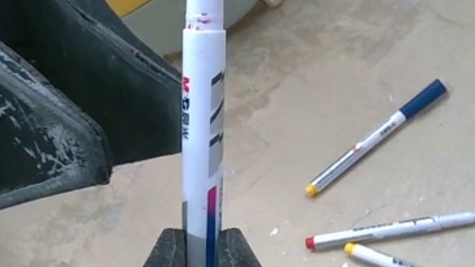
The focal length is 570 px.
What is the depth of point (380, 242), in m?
0.415
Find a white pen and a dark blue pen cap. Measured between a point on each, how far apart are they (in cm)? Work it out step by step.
White pen: pixel (435, 223), depth ≈ 39.6 cm
Dark blue pen cap: pixel (435, 90), depth ≈ 45.0 cm
Gap in the image plane ≈ 10.5 cm
Depth gap = 45.0 - 39.6 = 5.4 cm
Total distance = √(gap in the image plane² + depth gap²) = √(10.5² + 5.4²) = 11.8 cm
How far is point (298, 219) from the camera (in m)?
0.465
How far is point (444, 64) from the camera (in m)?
0.470
